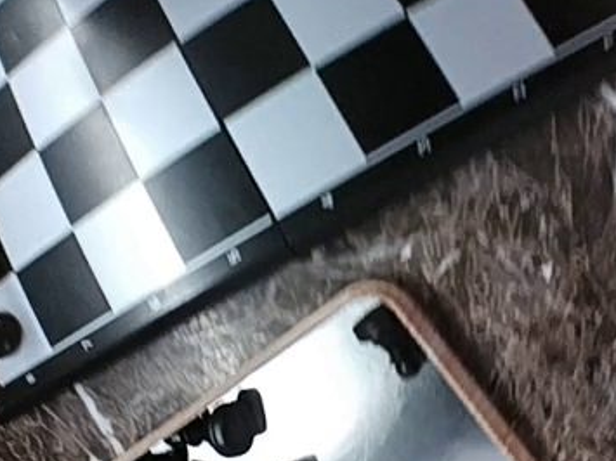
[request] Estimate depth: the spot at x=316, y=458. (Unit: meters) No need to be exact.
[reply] 0.19 metres
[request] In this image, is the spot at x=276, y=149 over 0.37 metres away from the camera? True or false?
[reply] false
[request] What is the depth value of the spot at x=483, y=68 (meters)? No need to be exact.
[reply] 0.16 metres
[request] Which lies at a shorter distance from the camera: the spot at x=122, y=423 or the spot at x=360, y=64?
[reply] the spot at x=360, y=64
